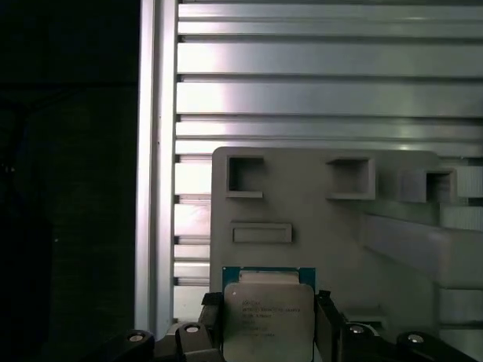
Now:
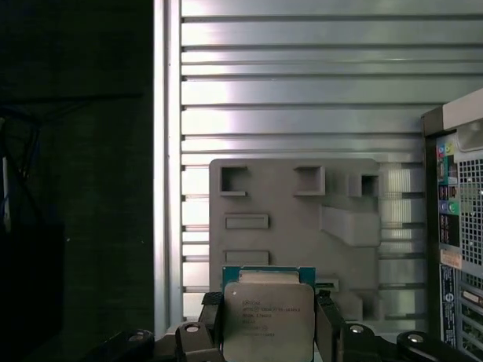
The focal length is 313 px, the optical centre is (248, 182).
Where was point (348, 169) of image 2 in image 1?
[400, 164]
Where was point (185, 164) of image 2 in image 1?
[180, 153]
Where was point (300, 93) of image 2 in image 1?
[336, 62]
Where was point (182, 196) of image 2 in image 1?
[175, 196]
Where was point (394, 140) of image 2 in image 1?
[461, 128]
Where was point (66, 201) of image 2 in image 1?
[54, 198]
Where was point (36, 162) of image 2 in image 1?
[23, 156]
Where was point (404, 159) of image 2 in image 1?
[475, 153]
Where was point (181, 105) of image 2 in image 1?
[177, 75]
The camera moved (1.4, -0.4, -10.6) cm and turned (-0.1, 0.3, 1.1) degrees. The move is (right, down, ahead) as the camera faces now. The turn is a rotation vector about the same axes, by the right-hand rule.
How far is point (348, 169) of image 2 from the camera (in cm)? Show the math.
Match in image 1: (400, 164)
Lens distortion: small
Corrected for the turn = (400, 164) rotated by (0.1, -0.3, -1.1) degrees = (398, 161)
Shift in x = 398 − 348 = 50 px
Pixels from centre = 398 − 248 = 150 px
Depth = (focal length × move right − pixels from centre × move ahead) / shift = (313 × 1.4 − 150 × (-10.6)) / 50 = (438.2 − (-1590)) / 50 = 2028.2 / 50 = 40.6 cm
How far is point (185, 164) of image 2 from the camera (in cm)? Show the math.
Match in image 1: (180, 153)
Lens distortion: small
Corrected for the turn = (180, 153) rotated by (0.1, -0.3, -1.1) degrees = (178, 154)
Shift in y = 154 − 164 = -10 px
Pixels from centre = 154 − 182 = -28 px
Depth = (focal length × move down − pixels from centre × move ahead) / shift = (313 × (-0.4) − (-28) × (-10.6)) / (-10) = (-125.2 − 296.8) / (-10) = -422 / (-10) = 42.2 cm
